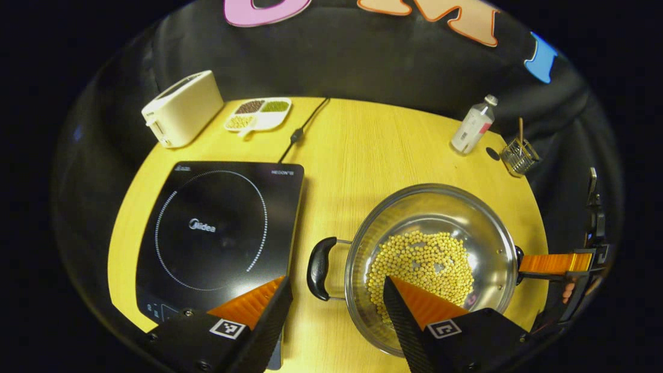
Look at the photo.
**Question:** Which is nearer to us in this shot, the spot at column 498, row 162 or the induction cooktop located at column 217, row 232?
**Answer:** the induction cooktop located at column 217, row 232

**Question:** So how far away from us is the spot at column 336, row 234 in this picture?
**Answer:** 26.0 cm

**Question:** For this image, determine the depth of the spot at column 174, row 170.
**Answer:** 27.6 cm

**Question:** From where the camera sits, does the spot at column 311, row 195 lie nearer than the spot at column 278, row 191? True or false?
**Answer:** false

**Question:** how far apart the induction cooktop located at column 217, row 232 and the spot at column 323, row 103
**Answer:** 43.4 cm

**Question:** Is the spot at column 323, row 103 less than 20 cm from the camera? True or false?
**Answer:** false

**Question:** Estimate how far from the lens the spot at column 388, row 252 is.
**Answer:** 23.6 cm

